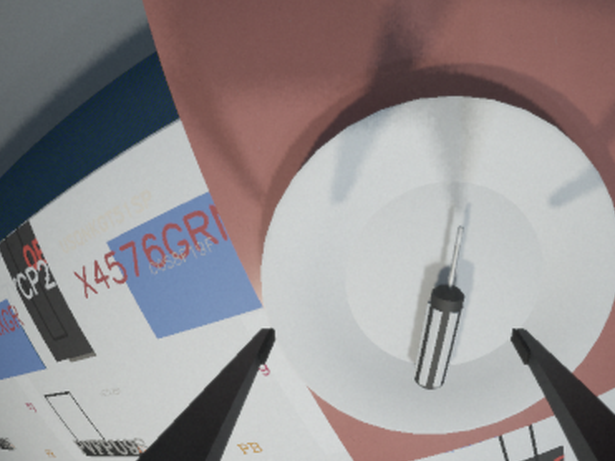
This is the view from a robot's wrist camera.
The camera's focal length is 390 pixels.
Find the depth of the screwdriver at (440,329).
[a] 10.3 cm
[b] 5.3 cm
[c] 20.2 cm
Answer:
c
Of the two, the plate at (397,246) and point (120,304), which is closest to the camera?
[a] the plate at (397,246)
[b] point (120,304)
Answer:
a
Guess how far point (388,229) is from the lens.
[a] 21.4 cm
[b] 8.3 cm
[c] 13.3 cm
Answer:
a
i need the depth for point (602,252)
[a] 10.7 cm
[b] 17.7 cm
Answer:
b
